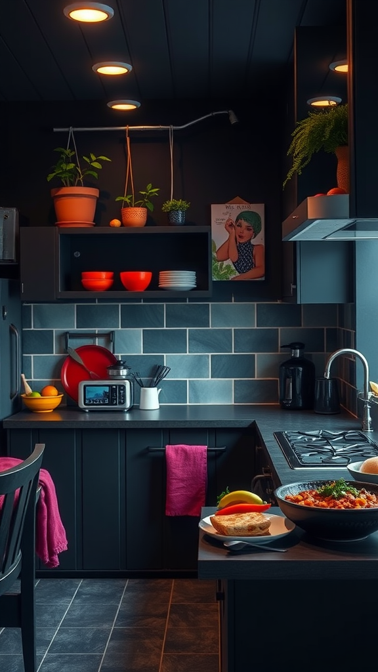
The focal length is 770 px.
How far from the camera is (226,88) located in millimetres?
4129

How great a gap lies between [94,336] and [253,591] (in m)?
2.75

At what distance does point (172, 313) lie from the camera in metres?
4.39

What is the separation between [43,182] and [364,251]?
1866 mm

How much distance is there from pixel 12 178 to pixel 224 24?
1709 millimetres

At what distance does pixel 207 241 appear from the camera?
4.23 m

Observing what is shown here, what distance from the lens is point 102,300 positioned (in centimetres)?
440

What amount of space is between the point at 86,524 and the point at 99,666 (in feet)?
3.20

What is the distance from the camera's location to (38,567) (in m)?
3.93

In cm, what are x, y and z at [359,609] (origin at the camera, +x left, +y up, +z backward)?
(-40, -65, -181)

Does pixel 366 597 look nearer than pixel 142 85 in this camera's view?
Yes

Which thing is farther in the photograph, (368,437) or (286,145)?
(286,145)

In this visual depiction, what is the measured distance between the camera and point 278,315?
4379 mm

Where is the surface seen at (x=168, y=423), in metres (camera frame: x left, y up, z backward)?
(0.10, -0.44, -3.82)

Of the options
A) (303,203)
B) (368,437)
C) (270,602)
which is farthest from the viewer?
(368,437)

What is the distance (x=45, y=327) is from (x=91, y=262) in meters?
0.46

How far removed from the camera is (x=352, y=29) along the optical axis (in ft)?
7.18

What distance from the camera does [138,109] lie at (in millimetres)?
4344

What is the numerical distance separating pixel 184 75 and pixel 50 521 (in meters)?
2.26

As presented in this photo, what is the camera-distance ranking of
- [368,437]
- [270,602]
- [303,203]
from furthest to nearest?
[368,437] > [303,203] > [270,602]

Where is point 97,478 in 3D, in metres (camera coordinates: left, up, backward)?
(0.46, -0.72, -3.88)

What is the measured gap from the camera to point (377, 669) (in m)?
1.81

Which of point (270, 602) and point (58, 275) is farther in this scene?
point (58, 275)
